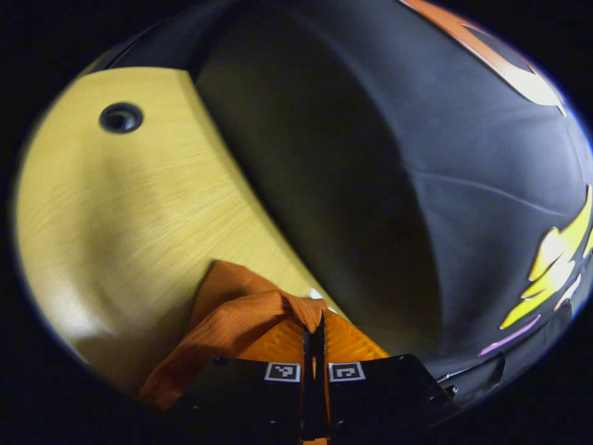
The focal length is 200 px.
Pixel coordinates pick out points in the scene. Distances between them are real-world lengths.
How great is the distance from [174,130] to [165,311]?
0.202 m

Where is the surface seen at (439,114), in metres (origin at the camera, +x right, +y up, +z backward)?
(0.107, 0.098, -0.101)

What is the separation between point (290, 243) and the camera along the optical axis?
0.277m

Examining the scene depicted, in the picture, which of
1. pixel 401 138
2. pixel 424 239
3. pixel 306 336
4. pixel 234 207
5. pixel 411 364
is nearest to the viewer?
pixel 411 364

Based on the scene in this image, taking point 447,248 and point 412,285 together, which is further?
point 412,285

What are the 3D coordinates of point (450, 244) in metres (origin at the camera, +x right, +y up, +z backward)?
(0.158, -0.025, -0.157)

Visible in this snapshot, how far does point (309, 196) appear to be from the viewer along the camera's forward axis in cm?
21.4

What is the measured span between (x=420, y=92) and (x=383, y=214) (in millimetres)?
136

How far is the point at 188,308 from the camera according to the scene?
13.2cm

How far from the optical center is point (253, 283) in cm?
14.8

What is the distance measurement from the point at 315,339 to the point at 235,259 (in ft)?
0.428

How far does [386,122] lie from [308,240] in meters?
0.184

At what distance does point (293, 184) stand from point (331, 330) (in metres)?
0.167

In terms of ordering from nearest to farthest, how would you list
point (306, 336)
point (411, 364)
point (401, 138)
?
point (411, 364), point (306, 336), point (401, 138)

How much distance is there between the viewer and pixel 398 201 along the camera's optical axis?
0.547 ft

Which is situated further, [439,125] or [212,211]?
[212,211]

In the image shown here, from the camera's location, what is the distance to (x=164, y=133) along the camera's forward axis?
6.12 inches

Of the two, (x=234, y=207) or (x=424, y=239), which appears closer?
(x=424, y=239)

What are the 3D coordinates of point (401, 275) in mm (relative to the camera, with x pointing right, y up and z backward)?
(132, -77, -215)

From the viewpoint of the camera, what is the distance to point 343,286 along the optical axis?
28.4 cm

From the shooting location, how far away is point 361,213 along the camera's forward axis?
0.196m

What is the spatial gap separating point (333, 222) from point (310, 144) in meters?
0.101

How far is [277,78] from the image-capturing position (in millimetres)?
143
